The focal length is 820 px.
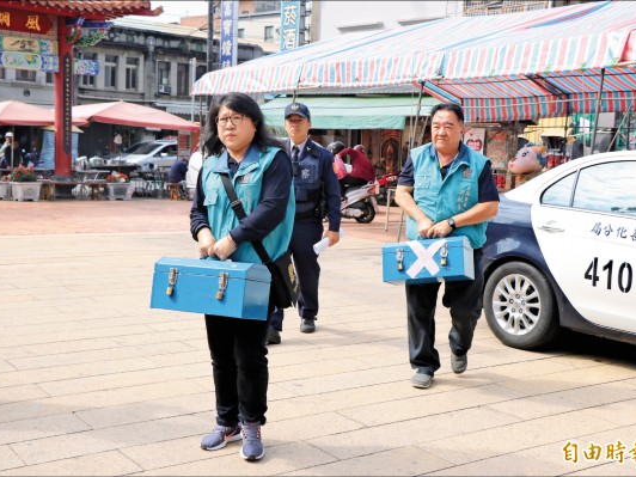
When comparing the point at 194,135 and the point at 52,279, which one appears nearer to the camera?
the point at 52,279

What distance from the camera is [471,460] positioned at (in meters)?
3.53

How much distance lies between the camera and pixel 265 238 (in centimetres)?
339

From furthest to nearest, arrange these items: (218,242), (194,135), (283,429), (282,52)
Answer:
(194,135), (282,52), (283,429), (218,242)

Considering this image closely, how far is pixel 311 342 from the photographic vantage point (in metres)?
5.64

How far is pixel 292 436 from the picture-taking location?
12.4 feet

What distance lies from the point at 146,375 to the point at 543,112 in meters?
8.64

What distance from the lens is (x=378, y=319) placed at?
650 centimetres

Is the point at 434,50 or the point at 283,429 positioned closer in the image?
the point at 283,429

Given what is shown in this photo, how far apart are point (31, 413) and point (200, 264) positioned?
1.43 m

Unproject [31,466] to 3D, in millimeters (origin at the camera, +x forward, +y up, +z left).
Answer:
(3314, -927, 1163)

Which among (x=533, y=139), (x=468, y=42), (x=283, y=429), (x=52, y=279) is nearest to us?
(x=283, y=429)

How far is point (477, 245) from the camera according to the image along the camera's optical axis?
444cm

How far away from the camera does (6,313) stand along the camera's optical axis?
6101mm

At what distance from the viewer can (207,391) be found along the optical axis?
174 inches

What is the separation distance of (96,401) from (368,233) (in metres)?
9.16

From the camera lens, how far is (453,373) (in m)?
4.91

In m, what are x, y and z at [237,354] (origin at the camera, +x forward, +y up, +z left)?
(3.42, -0.49, 0.34)

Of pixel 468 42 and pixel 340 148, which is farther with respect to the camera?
pixel 340 148

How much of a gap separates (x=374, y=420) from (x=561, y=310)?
70.2 inches

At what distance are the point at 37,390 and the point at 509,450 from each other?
243cm

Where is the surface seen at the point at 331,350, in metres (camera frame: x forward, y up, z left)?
(5.41, -0.74, -0.09)

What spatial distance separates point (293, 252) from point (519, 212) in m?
1.56
